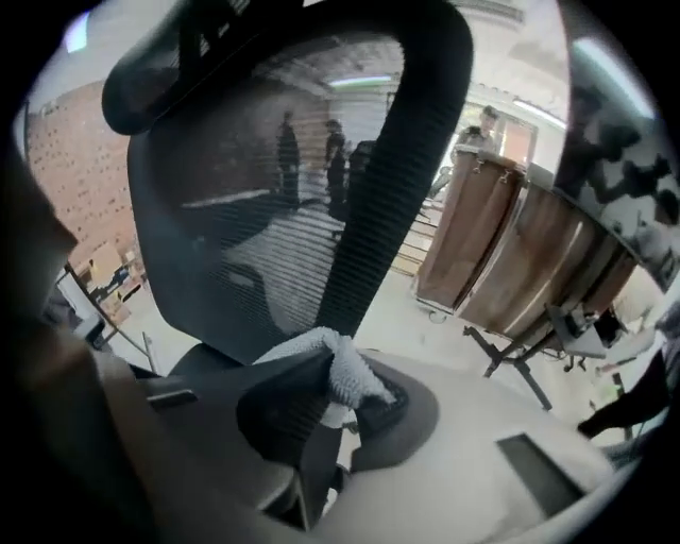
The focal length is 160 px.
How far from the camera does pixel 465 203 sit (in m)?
0.599

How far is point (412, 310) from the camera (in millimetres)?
1062

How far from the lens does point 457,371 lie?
0.675 metres

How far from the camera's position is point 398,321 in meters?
1.000

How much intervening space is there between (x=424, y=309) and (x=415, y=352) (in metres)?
0.356

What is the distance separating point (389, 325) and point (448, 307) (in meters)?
0.405

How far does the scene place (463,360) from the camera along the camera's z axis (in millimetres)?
719

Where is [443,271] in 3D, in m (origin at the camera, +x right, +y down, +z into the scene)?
(0.589, 0.018, 0.833)

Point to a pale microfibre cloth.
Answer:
[346, 367]

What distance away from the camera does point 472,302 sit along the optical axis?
0.750 m

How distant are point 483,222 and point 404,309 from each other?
73.6 cm

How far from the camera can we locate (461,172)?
0.562 meters

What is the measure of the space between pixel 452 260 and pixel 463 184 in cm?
39.6

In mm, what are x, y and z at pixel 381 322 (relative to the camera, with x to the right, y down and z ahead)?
(264, 353, 997)

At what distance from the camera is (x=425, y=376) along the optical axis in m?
0.684
